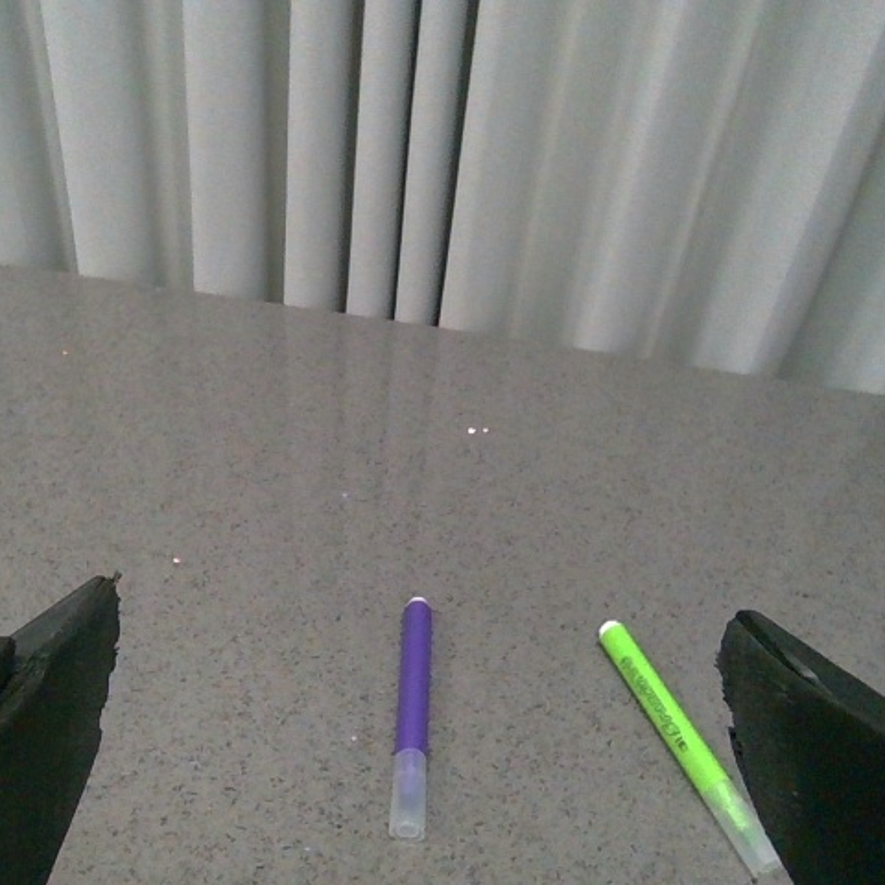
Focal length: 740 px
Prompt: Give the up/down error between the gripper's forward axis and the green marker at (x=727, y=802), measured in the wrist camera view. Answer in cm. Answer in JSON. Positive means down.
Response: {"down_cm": 21.8}

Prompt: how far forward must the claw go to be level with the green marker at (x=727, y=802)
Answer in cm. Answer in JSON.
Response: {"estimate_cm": 11.9}

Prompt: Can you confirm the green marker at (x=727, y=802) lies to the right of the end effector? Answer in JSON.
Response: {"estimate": true}

